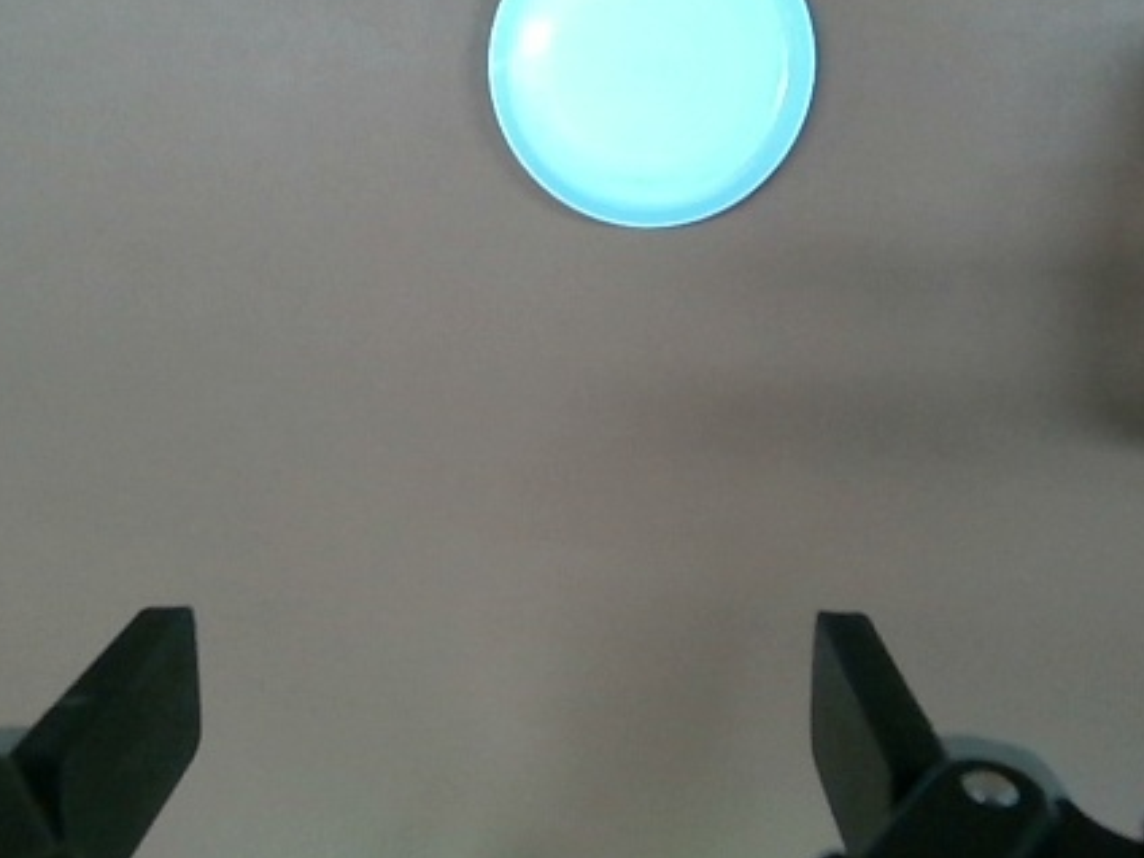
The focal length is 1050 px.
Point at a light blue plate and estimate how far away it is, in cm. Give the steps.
Position in the image: (654, 28)
Edge pixels: (489, 62), (813, 62)
Span in pixels = 813 - 489 = 324 px
True span ≈ 18.5 cm
Depth = focal length * true span / span in pixels = 1050 * 18.5 / 324 = 60.0 cm
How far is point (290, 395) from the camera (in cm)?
65.3
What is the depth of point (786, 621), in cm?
66.4
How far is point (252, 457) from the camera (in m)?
0.660
